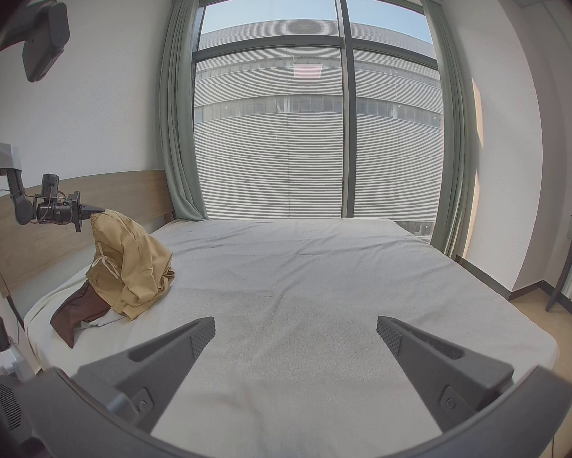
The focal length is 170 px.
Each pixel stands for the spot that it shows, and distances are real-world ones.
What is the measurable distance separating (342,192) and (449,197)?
102.1cm

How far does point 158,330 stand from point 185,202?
1.262 m

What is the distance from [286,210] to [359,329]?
130.2 centimetres

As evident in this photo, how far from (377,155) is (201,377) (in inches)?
66.77

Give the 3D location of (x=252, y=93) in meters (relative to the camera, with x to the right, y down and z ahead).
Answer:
(-0.309, -1.198, 1.310)

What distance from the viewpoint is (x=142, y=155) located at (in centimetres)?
116.2

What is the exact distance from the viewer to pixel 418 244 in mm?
851

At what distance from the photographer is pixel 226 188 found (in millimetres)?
1552

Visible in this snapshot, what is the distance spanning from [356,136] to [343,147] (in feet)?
0.589

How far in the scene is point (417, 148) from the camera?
1.262m

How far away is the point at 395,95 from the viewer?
3.786 feet

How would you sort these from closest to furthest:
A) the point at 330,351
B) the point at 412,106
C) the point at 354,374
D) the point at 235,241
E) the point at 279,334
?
1. the point at 354,374
2. the point at 330,351
3. the point at 279,334
4. the point at 235,241
5. the point at 412,106

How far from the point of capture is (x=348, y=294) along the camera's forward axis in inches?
20.14

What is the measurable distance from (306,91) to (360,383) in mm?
1829

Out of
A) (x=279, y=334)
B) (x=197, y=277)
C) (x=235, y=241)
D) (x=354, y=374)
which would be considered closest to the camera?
(x=354, y=374)

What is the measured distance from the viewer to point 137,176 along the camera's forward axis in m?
1.068

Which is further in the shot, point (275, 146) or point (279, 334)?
point (275, 146)

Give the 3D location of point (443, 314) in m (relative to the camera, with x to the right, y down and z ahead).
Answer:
(0.451, 0.247, 0.354)

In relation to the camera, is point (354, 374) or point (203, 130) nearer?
point (354, 374)

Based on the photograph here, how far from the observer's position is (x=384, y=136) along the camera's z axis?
4.152ft

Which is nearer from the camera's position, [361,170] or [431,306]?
[431,306]

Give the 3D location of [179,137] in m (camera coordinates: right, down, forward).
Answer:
(-0.903, -0.768, 1.255)

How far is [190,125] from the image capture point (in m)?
1.254
